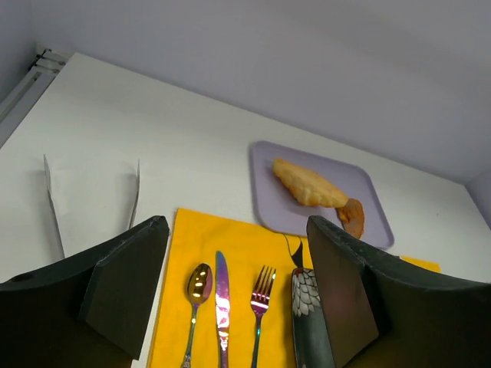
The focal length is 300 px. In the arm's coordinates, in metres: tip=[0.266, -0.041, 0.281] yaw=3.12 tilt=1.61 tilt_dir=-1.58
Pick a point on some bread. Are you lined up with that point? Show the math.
Bread: pixel (309, 182)
Where the gripper would land if lowered straight down: (154, 349)
Gap right in the picture ~ 0.216 m
Gap up in the picture ~ 0.285 m
Picture right, in the arm's axes = (cos(yaw), sin(yaw)) = (cos(3.12), sin(3.12)) = (-1.000, 0.022)
Picture up, in the arm's axes = (-sin(yaw), cos(yaw)) = (-0.022, -1.000)
Move = gap right * picture right + gap up * picture up = 0.216 * (-1.000, 0.022) + 0.285 * (-0.022, -1.000) = (-0.222, -0.280) m
New position = tip + move = (0.266, -0.041) + (-0.222, -0.280) = (0.044, -0.321) m
Distance to move = sqrt((-0.222)**2 + (-0.280)**2) = 0.357 m
Lined up (within 0.02 m)? 0.357 >= 0.02, so no
